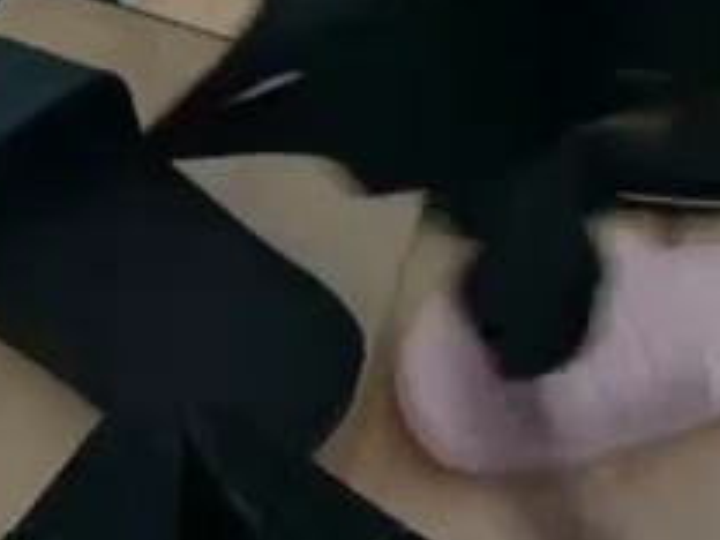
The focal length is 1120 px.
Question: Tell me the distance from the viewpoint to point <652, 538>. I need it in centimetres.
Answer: 55.3

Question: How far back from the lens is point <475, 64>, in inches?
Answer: 10.4

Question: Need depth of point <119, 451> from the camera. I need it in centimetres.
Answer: 8.7

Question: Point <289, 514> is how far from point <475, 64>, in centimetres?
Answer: 19.7

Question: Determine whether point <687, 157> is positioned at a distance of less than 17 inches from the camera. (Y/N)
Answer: N

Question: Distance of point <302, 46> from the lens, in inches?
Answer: 11.2

